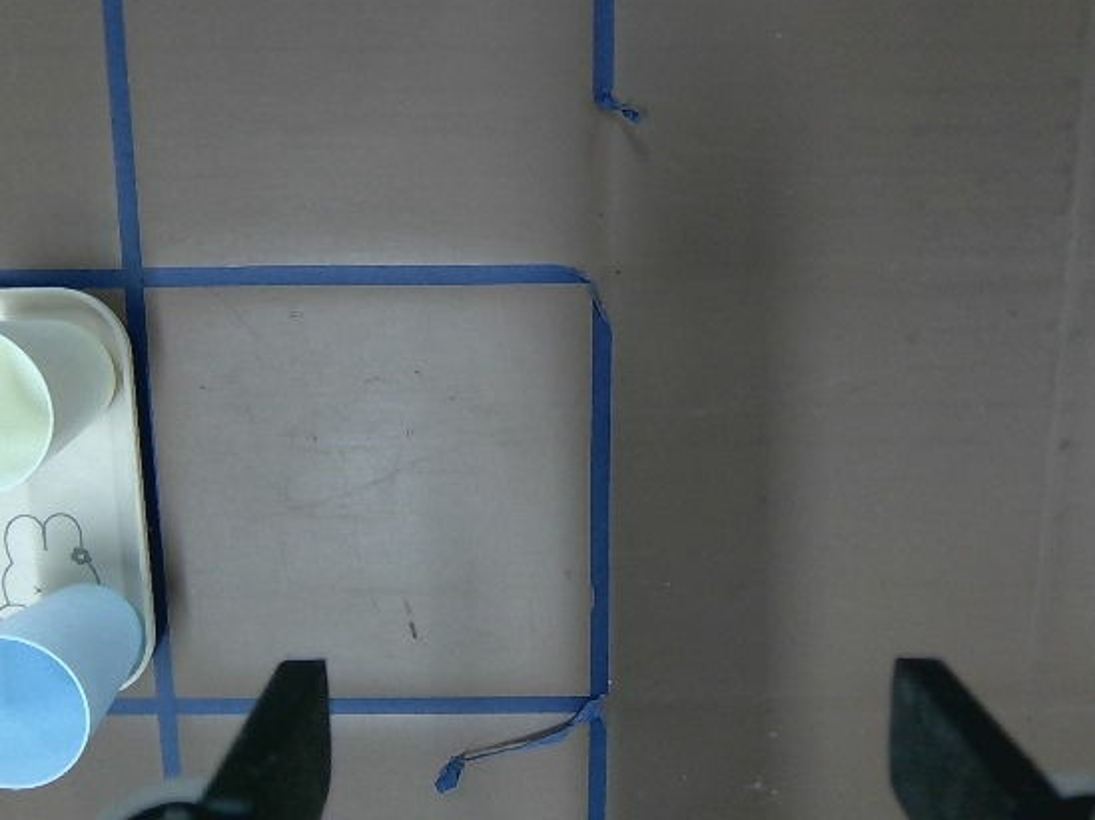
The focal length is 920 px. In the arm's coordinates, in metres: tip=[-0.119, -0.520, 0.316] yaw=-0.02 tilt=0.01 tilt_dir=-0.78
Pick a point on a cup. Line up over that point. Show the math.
Cup: at (16, 699)
Spot straight below the gripper: (572, 381)
Offset right in the picture ≈ -0.284 m
Offset up in the picture ≈ -0.153 m
Picture right, in the arm's axes = (cos(yaw), sin(yaw)) = (cos(-0.02), sin(-0.02)) = (1.000, -0.020)
Picture up, in the arm's axes = (-sin(yaw), cos(yaw)) = (0.020, 1.000)
Move = offset right × picture right + offset up × picture up = -0.284 × (1.000, -0.020) + (-0.153) × (0.020, 1.000) = (-0.287, -0.147) m
New position = tip + move = (-0.119, -0.520) + (-0.287, -0.147) = (-0.406, -0.667) m
Length of the move = √((-0.287)² + (-0.147)²) = 0.322 m
Lined up already (within 0.02 m)? 0.322 ≥ 0.02, so no
